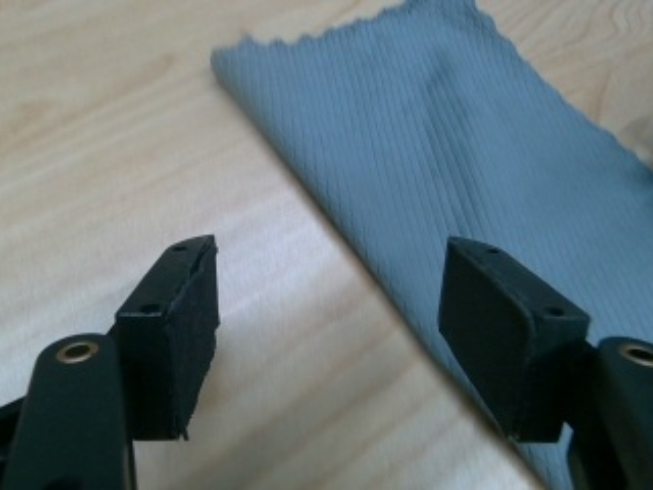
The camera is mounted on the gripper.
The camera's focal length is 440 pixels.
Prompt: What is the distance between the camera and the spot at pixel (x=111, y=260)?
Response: 11.7 centimetres.

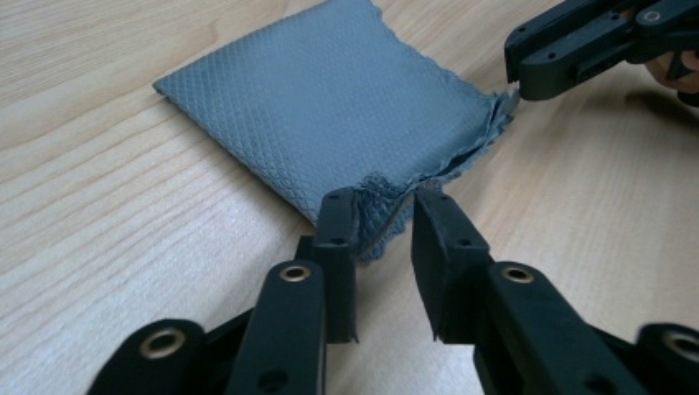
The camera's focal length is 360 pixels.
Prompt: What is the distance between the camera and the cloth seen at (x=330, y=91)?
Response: 17.0 centimetres.

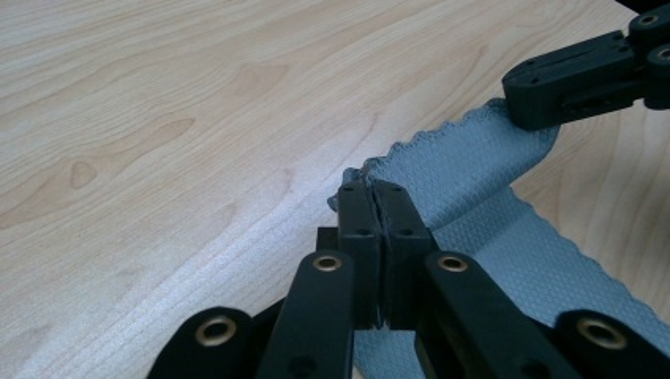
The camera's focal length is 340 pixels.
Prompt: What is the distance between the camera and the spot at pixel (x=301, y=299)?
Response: 6.1 centimetres.

